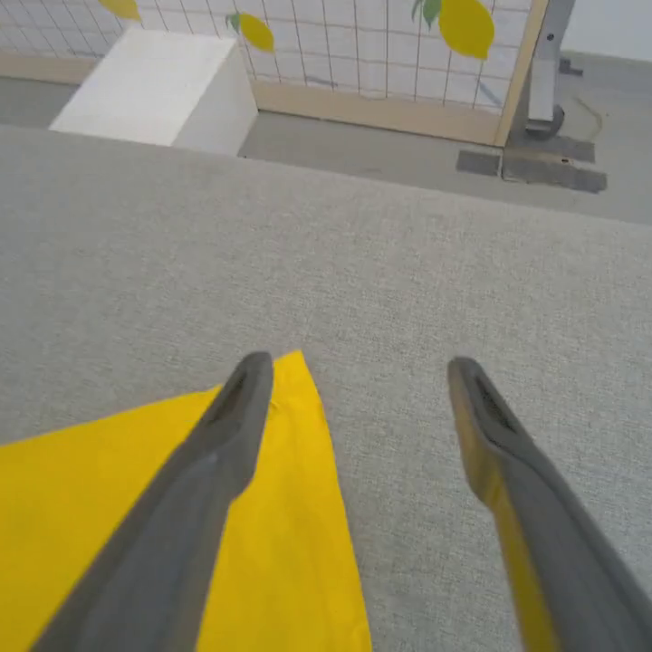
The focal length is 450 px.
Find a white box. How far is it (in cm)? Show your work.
Position in the image: (162, 86)
Opposite edges: (87, 77), (254, 99)
Size in the image = sqrt((254 - 87)^2 + (99 - 77)^2) = 168 px
Physical size ≈ 28.6 cm
Distance from the camera = focal length * physical size / size in the image = 450 * 28.6 / 168 = 76.6 cm
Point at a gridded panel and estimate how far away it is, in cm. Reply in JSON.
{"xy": [352, 46], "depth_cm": 71.3}
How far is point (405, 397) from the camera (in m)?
0.23
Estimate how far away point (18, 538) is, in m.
0.21
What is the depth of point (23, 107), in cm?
94.4
